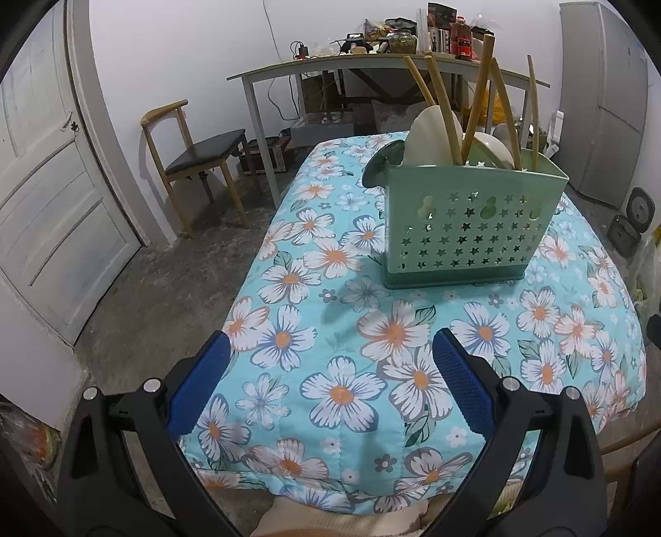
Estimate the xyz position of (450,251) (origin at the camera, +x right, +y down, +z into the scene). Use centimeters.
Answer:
(11.5, -1.1, 22.9)

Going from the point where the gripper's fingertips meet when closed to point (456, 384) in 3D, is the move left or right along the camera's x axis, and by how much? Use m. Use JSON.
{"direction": "right", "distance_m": 0.051}

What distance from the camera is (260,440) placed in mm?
173

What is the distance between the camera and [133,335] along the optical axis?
0.81m

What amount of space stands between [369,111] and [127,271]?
180.4cm

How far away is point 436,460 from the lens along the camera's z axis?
0.465 feet

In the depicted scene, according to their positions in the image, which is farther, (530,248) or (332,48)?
(332,48)

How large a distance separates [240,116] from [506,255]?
186.5cm

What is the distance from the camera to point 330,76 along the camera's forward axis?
4.869 ft

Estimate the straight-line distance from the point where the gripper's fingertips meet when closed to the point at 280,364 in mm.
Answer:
111

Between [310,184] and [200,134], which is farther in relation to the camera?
[200,134]

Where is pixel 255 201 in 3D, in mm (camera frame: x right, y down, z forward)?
(-446, -354, 1395)

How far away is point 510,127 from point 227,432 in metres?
0.34

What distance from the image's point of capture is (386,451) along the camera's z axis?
153 millimetres

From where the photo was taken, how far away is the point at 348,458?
15.6 cm

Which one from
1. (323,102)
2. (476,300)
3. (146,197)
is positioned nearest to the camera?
(476,300)

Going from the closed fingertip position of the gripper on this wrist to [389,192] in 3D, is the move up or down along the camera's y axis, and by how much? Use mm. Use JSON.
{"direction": "up", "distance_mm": 90}

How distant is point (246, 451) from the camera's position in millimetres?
172

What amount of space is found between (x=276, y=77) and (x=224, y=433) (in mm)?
1070

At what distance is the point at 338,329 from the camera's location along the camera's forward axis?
0.23 metres

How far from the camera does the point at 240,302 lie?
0.895 feet

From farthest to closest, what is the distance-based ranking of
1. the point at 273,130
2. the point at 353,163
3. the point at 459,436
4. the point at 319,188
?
the point at 273,130, the point at 353,163, the point at 319,188, the point at 459,436

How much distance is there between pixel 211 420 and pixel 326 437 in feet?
0.35

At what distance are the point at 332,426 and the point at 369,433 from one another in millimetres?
30

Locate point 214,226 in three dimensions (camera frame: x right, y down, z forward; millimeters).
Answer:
(-641, -196, 1268)

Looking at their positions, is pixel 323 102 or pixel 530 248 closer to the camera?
pixel 530 248

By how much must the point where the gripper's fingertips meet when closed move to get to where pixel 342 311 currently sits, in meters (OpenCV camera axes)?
(0.010, 0.013, 0.119)
